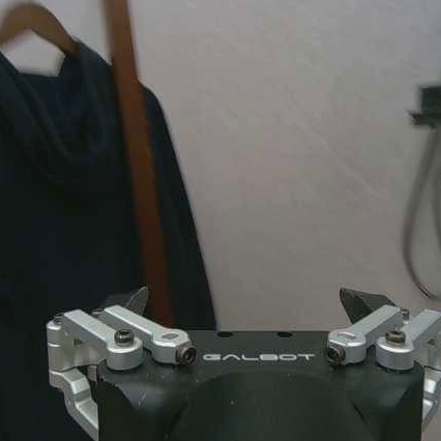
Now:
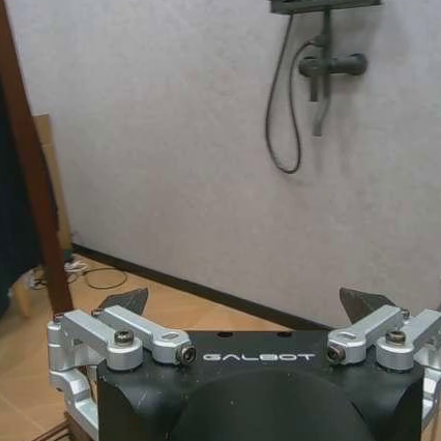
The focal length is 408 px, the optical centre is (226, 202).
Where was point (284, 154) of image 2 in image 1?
[427, 276]
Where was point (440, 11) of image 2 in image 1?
out of view
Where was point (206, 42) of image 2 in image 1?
[335, 152]
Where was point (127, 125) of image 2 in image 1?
[246, 229]
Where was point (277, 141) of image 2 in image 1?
[420, 261]
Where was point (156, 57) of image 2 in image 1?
[280, 164]
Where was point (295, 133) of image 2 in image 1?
out of view
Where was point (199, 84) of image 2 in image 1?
[326, 193]
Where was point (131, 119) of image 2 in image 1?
[251, 223]
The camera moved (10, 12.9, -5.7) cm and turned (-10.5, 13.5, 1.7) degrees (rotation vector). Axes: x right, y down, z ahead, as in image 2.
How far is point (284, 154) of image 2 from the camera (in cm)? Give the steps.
Match in image 1: (427, 276)
Lens distortion: small
Without the rotation = (427, 276) rotated by (10.5, -13.5, -1.7) degrees = (317, 193)
Shift in y = 193 − 154 = 39 px
Pixels from centre = 193 − 202 = -9 px
Depth = (focal length × move down − pixels from centre × move ahead) / shift = (408 × 12.9 − (-9) × (-5.7)) / 39 = (5263.2 − 51.3) / 39 = 5211.9 / 39 = 133.6 cm
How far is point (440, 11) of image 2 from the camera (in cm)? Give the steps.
Match in image 1: out of view, so can't triangulate
Depth ≈ 98.6 cm
